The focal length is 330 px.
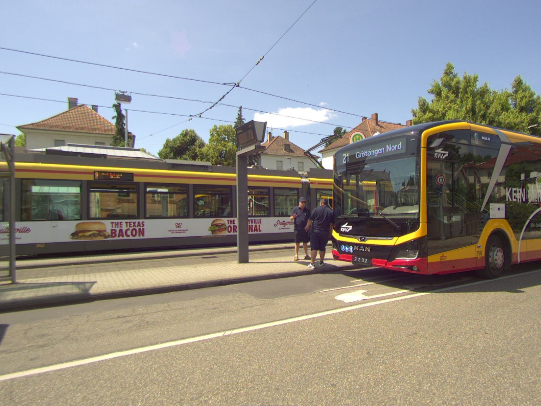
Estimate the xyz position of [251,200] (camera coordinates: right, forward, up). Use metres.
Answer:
(-0.95, 16.94, 0.14)

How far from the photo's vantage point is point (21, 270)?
842 centimetres

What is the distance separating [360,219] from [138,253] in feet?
23.5

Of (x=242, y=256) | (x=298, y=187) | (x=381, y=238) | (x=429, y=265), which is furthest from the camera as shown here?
(x=298, y=187)

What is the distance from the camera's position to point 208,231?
42.7 ft

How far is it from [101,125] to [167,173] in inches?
1262

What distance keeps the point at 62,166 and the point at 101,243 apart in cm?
268

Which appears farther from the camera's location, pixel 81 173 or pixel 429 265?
pixel 81 173

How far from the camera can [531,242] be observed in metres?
8.11

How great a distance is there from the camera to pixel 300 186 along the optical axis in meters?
15.5

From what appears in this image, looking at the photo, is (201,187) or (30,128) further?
(30,128)

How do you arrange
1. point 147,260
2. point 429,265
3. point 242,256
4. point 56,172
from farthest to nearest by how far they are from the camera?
point 56,172, point 147,260, point 242,256, point 429,265

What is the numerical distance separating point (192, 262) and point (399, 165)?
604cm

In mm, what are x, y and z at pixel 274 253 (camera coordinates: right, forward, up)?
(144, 11195, -1627)

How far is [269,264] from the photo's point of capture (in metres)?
8.26

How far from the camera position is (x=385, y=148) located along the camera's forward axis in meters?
6.75

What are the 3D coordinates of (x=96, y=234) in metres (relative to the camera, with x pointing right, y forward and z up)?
(-5.79, 11.07, -1.00)

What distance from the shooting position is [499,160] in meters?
7.39

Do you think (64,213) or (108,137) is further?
(108,137)

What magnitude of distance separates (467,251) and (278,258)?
176 inches

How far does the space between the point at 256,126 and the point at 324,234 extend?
9.74ft

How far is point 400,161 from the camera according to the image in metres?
6.46

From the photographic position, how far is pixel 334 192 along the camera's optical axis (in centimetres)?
831
